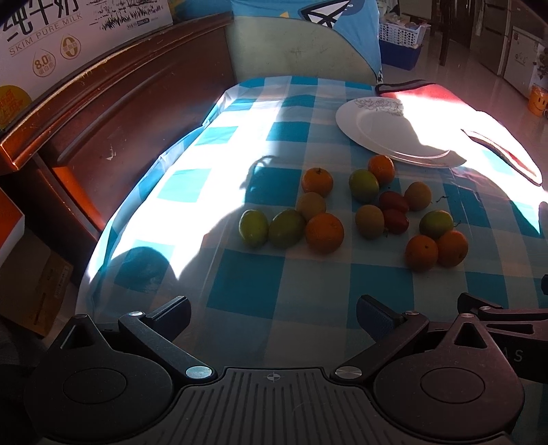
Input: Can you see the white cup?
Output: nope
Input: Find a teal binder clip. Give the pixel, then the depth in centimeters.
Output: no teal binder clip in this image
Input: Give a pixel on a blue-and-white checked tablecloth, and its distance along the optical axis in centimeters.
Output: (247, 294), 20.1cm
